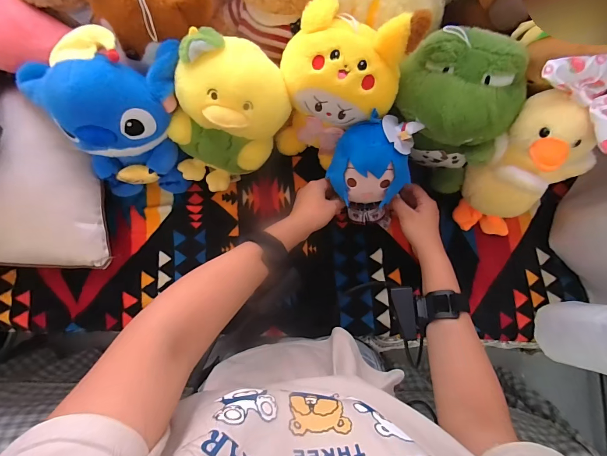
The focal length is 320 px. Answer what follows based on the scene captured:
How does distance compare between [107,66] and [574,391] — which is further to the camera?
[574,391]

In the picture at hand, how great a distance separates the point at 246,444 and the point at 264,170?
0.416 meters

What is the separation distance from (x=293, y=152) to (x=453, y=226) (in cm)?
29.0

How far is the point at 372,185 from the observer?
1.424 ft

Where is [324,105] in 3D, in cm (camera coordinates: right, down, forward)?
(2.7, -15.9, 41.3)

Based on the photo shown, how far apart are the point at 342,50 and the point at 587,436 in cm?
146.7

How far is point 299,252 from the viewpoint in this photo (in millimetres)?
520

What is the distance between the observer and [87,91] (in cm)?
35.7

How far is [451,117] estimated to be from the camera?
14.75 inches

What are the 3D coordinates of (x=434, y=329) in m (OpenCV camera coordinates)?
(0.166, 0.129, 0.407)

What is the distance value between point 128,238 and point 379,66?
45.2cm

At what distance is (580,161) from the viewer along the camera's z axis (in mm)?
378

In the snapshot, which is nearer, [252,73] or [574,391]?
[252,73]

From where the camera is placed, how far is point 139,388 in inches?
8.30

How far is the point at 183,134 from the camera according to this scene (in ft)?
1.447

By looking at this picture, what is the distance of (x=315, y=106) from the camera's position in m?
0.420

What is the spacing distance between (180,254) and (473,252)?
478 millimetres

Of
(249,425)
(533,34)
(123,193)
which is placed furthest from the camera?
(123,193)

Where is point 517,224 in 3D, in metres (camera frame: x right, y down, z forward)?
(0.352, -0.005, 0.527)

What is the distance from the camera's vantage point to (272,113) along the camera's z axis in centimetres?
41.5

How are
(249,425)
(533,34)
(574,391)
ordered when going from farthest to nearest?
(574,391) > (533,34) > (249,425)

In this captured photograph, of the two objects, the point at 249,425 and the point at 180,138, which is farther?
the point at 180,138

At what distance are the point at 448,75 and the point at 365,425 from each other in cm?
36.7
